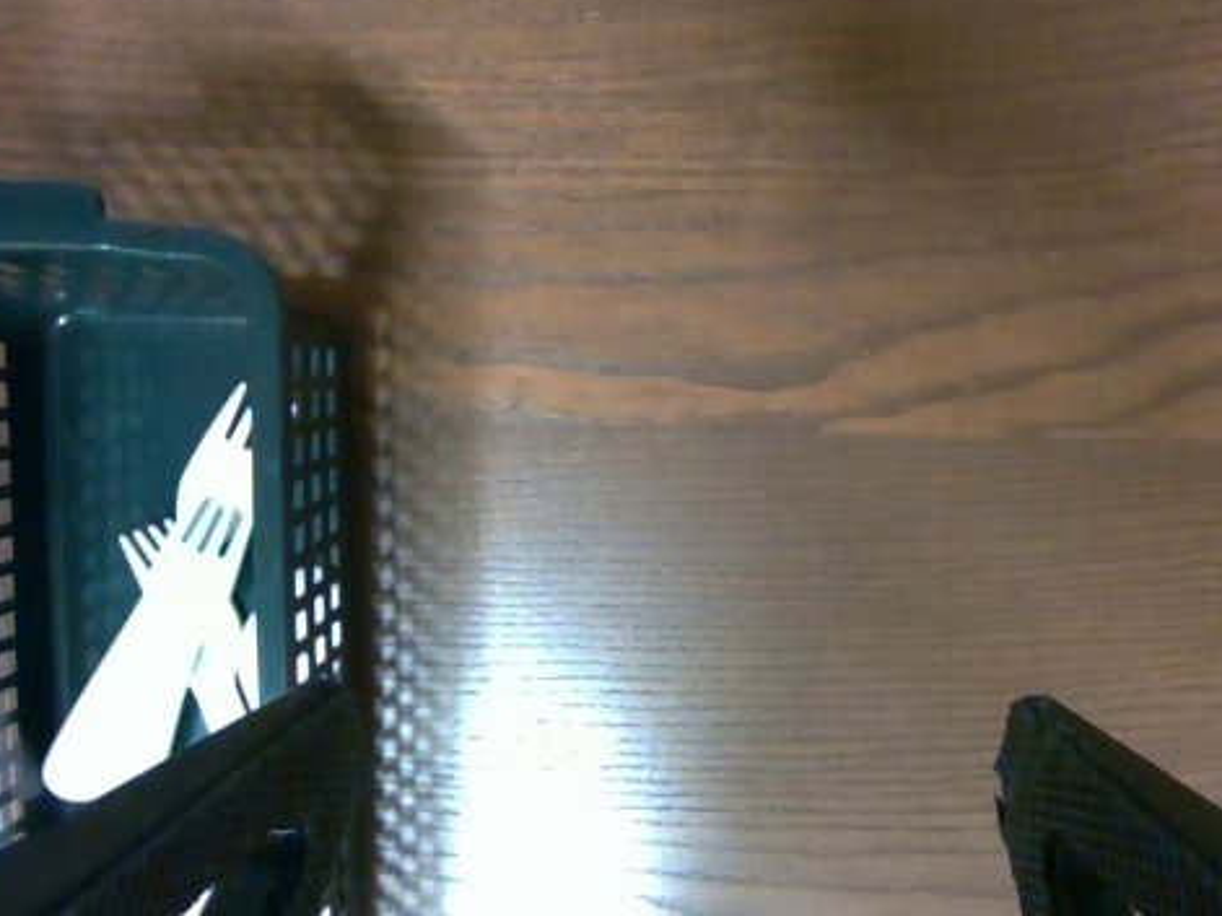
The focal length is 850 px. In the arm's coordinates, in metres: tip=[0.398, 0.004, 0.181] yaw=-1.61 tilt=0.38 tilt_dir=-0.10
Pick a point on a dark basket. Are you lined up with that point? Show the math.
Dark basket: pixel (63, 330)
Going straight down, the gripper lands at: (663, 522)
Gap right in the image ≈ -0.199 m
Gap up in the image ≈ 0.062 m
Image right, in the arm's axes = (cos(yaw), sin(yaw)) = (cos(-1.61), sin(-1.61)) = (-0.039, -0.999)
Image up, in the arm's axes = (-sin(yaw), cos(yaw)) = (0.999, -0.039)
Move = gap right × image right + gap up × image up = -0.199 × (-0.039, -0.999) + 0.062 × (0.999, -0.039) = (0.070, 0.196) m
New position = tip + move = (0.398, 0.004) + (0.070, 0.196) = (0.468, 0.200) m
Length of the move = √(0.070² + 0.196²) = 0.208 m
Lined up (within 0.02 m)? 0.208 ≥ 0.02, so no
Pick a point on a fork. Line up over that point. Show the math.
Fork: pixel (115, 738)
Going straight down, the gripper lands at: (663, 522)
Gap right in the image ≈ -0.181 m
Gap up in the image ≈ -0.072 m
Image right, in the arm's axes = (cos(yaw), sin(yaw)) = (cos(-1.61), sin(-1.61)) = (-0.039, -0.999)
Image up, in the arm's axes = (-sin(yaw), cos(yaw)) = (0.999, -0.039)
Move = gap right × image right + gap up × image up = -0.181 × (-0.039, -0.999) + (-0.072) × (0.999, -0.039) = (-0.065, 0.184) m
New position = tip + move = (0.398, 0.004) + (-0.065, 0.184) = (0.333, 0.188) m
Length of the move = √((-0.065)² + 0.184²) = 0.195 m
Already lined up (within 0.02 m)? 0.195 ≥ 0.02, so no
